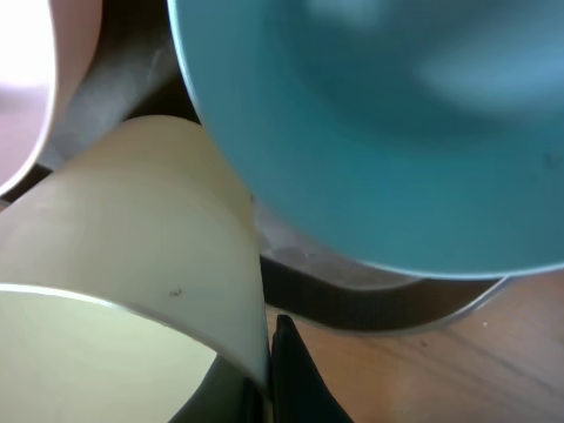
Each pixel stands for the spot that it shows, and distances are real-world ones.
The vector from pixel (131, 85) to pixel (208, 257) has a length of 76 millimeters.
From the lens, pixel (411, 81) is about 115 millimeters away.
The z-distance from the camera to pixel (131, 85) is 123 millimeters.
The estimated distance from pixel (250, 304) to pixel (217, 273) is 10 millimeters.
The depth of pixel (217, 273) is 77 millimeters.
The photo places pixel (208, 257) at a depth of 78 millimeters.
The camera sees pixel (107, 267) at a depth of 64 millimeters.
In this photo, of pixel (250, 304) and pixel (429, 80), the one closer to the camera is pixel (250, 304).
